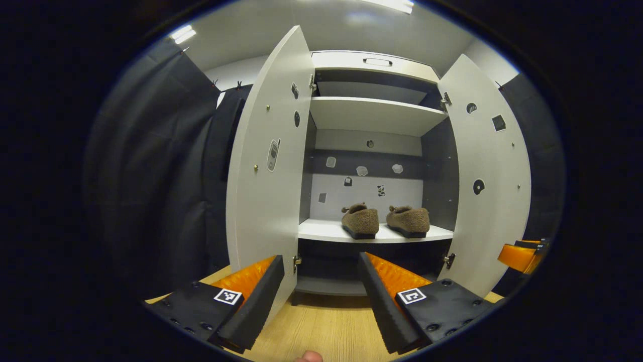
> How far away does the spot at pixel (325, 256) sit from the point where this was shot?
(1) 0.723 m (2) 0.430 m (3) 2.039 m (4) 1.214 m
1
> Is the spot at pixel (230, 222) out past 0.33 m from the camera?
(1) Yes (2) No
2
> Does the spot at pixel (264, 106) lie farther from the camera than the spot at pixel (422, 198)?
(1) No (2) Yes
1
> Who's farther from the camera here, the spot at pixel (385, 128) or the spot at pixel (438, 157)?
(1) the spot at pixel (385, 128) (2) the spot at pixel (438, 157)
1
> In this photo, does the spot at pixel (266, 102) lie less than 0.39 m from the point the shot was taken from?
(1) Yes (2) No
1
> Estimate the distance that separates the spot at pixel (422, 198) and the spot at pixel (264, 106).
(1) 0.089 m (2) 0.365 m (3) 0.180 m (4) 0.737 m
4
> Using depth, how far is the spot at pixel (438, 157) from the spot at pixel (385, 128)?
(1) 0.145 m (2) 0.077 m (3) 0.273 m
3
